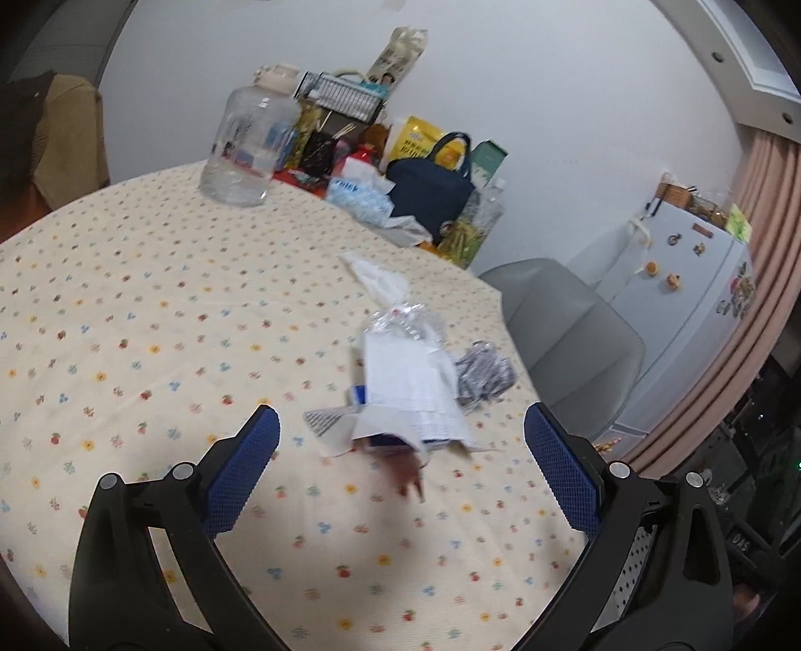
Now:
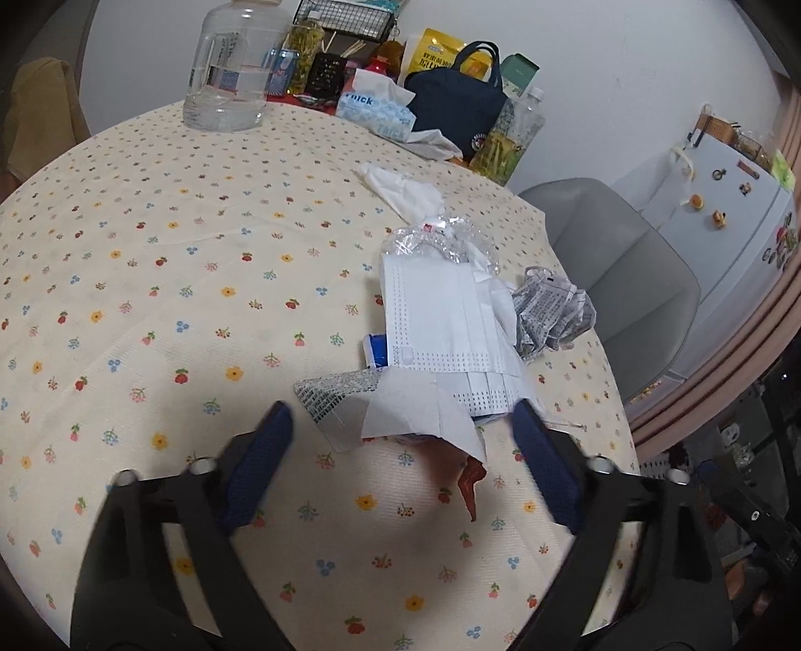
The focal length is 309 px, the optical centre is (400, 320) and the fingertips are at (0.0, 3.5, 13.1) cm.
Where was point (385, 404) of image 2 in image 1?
[367, 424]
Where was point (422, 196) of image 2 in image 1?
[393, 284]
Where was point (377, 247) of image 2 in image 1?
[358, 324]
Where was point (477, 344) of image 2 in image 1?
[426, 393]
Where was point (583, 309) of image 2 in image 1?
[507, 371]
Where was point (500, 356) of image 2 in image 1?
[442, 402]
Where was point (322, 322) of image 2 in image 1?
[321, 375]
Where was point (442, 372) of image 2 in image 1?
[402, 410]
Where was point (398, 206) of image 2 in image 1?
[375, 292]
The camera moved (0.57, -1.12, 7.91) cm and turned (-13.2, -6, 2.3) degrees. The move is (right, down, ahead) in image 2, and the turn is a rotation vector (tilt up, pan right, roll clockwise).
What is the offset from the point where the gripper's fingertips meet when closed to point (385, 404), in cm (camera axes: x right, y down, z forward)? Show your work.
Same point in image 1: (367, 424)
Lens distortion: small
Without the rotation = (367, 424) rotated by (13.2, 6, -2.3) degrees = (403, 349)
Disparity in y = 349 − 404 = -55 px
Pixels from centre = 349 − 320 = 29 px
Depth = (focal length × move down − pixels from centre × move ahead) / disparity = (309 × (-1.12) − 29 × 7.91) / (-55) = (-346.08 − 229.39) / (-55) = -575.47 / (-55) = 10.5 cm
Right of the camera = (x − centre x) × depth / focal length = (385 − 400) × 10.5 / 309 = -0.5 cm
Down from the camera = (y − centre y) × depth / focal length = (404 − 320) × 10.5 / 309 = 2.9 cm
Offset = (right, down, depth) − fingertips = (-0.5, 2.9, 10.5) − (0.0, 3.5, 13.1) = (-0.5, -0.6, -2.6) cm
Between the fingers? maybe
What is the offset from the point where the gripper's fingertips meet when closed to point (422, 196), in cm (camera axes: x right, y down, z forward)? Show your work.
Same point in image 1: (393, 284)
Lens distortion: too large to triangulate
Depth ≈ 27.5 cm
Right of the camera ≈ 2.1 cm
Down from the camera ≈ -11.7 cm
Offset = (right, down, depth) − fingertips = (2.1, -11.7, 27.5) − (0.0, 3.5, 13.1) = (2.1, -15.2, 14.4) cm
Between the fingers? no
